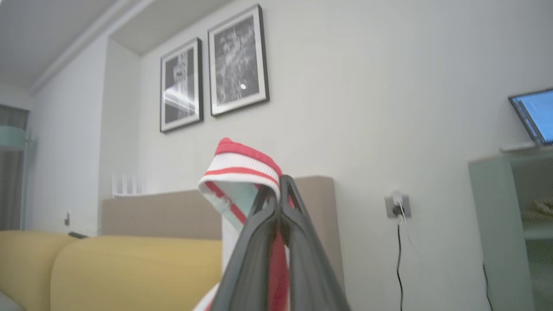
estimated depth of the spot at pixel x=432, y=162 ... 0.820 m
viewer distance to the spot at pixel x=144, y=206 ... 1.147 m
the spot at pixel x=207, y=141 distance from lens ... 1.347 m
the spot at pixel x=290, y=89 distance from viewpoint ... 1.129 m
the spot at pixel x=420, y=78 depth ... 0.868 m
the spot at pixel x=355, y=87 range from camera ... 0.981 m
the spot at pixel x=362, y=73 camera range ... 0.975 m
